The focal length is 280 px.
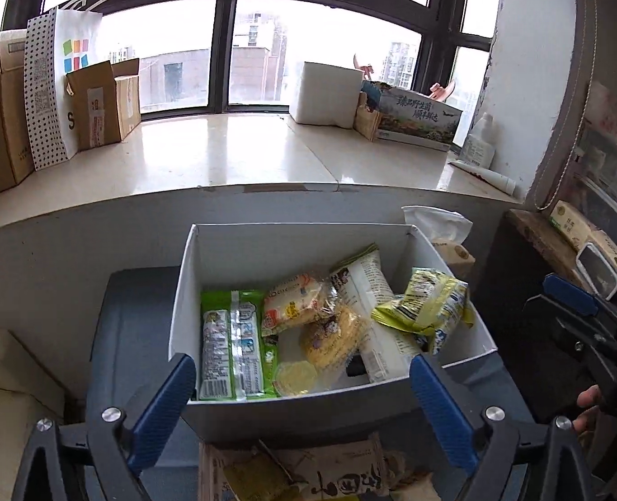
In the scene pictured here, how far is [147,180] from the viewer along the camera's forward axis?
35.8 centimetres

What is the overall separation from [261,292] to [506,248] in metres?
0.722

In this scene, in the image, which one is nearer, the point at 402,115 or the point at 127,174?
the point at 127,174

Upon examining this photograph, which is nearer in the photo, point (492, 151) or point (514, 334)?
point (492, 151)

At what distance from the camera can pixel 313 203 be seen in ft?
1.368

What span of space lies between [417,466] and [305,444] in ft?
0.427

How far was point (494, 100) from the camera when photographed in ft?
1.946

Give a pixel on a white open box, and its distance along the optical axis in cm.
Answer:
[296,409], 17.6 cm

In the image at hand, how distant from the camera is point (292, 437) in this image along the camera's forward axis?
0.230 meters

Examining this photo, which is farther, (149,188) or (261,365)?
(149,188)

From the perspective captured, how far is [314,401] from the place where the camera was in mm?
172

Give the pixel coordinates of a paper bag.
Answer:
(61,86)

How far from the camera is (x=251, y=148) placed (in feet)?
1.623

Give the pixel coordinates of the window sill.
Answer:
[237,154]

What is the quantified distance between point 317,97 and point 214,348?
64.6 centimetres

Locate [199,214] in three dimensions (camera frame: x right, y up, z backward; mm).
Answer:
(-154, 53, -372)

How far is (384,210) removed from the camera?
462 millimetres

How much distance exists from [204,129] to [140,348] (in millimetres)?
518

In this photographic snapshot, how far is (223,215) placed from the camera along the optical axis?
385 millimetres

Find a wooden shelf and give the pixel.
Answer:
(549, 240)

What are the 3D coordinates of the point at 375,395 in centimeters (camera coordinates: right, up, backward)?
(5.4, -11.3, -19.2)
